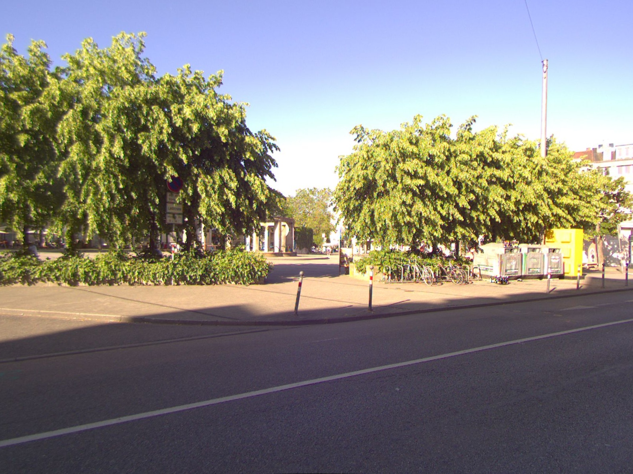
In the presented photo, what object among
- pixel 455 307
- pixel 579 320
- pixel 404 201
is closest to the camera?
pixel 579 320

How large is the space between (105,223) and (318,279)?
7.75 m

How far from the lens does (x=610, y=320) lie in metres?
7.97

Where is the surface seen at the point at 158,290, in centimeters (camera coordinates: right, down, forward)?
(-473, 154, 1165)

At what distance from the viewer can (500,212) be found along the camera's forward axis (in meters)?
21.1

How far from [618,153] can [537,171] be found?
214 feet

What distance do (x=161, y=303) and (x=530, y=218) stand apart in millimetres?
17084

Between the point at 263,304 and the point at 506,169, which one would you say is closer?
the point at 263,304

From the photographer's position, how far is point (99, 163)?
11.1 metres

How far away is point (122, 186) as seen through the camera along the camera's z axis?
1249cm

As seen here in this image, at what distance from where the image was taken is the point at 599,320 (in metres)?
7.96

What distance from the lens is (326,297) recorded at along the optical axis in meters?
11.2

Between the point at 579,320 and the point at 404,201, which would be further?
the point at 404,201

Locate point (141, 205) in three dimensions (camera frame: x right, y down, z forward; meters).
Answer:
(-6.07, -1.03, 13.57)

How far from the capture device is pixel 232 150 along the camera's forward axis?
46.1ft

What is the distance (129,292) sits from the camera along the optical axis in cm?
1109

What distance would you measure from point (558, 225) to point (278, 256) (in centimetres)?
1907

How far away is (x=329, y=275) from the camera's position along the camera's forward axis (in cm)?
1705

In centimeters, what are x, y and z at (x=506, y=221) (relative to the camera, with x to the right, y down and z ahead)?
(943, -75, 1933)

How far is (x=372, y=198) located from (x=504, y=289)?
6155 millimetres

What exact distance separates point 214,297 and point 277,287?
2539mm

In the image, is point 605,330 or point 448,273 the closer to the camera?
point 605,330

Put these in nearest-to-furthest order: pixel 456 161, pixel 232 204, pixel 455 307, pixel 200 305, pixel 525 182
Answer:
pixel 200 305 < pixel 455 307 < pixel 232 204 < pixel 456 161 < pixel 525 182
